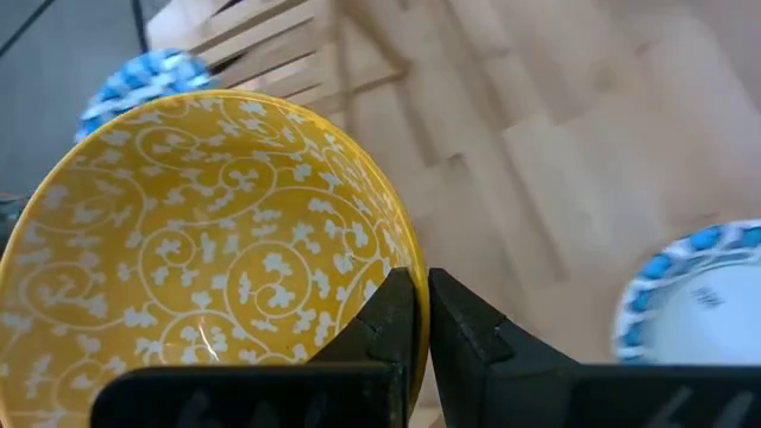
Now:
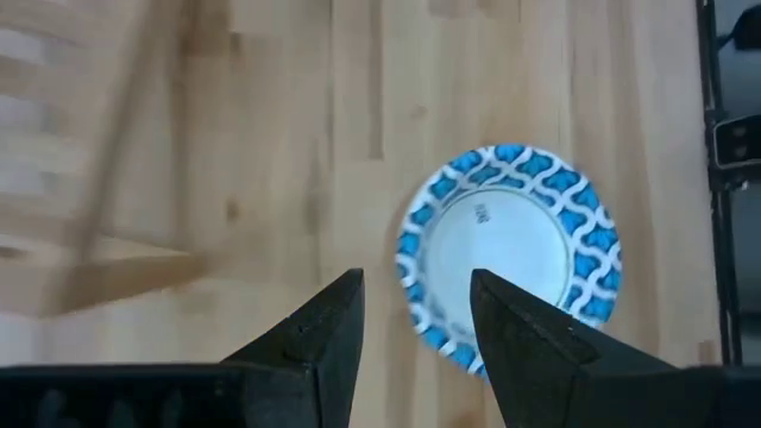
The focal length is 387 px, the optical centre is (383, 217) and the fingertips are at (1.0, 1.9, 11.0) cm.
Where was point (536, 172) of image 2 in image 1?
[756, 243]
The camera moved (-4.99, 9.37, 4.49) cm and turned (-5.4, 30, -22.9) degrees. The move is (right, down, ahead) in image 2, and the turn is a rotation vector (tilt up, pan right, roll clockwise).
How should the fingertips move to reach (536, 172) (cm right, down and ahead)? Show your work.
Match in image 1: (756, 243)
Lens distortion: small
With the camera's turn undone = (756, 243) rotated by (5.4, -30, 22.9) degrees = (460, 277)
Disparity in y = 277 - 172 = 105 px
Pixels from centre = 277 - 217 = 60 px
Depth = (focal length * move down - pixels from centre * move ahead) / disparity = (387 * 9.37 - 60 * 4.49) / 105 = (3626.19 - 269.4) / 105 = 3356.79 / 105 = 32.0 cm
Right of the camera = (x - centre x) * depth / focal length = (536 - 383) * 32.0 / 387 = 12.7 cm
Down from the camera = (y - centre y) * depth / focal length = (172 - 217) * 32.0 / 387 = -3.7 cm
Offset = (right, down, depth) - fingertips = (12.7, -3.7, 32.0) - (1.0, 1.9, 11.0) = (11.7, -5.6, 21.0) cm
Would closing now pinch that exact spot? no
